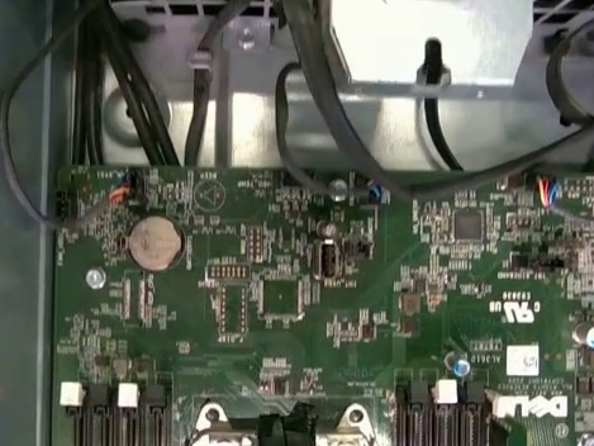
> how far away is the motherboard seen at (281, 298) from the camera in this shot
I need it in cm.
19.7 cm
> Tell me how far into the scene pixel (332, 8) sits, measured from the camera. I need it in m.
0.119 m
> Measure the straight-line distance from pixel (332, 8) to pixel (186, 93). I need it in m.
0.109 m
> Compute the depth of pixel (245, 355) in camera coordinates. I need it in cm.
19.5 cm
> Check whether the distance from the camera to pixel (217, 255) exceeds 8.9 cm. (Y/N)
Y
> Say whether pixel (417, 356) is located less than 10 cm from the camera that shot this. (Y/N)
N
